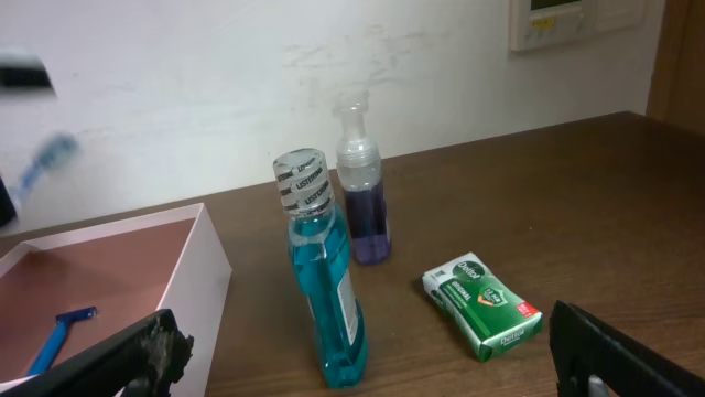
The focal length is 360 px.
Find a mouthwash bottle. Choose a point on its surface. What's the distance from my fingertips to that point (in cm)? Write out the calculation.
Where the fingertips would meet: pixel (348, 328), depth: about 9.5 cm
Mouthwash bottle: pixel (320, 247), depth: about 21.2 cm
Ahead = object depth - fingertip depth = 21.2 - 9.5 = 11.7 cm
Right of the fingertips: about -1.7 cm
Down from the fingertips: about -0.5 cm
Total distance = sqrt(ahead^2 + right^2 + down^2) = sqrt(11.7^2 + (-1.7)^2 + (-0.5)^2) = 11.8 cm
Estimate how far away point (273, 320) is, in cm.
34.1
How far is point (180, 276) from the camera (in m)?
0.281
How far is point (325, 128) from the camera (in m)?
0.596
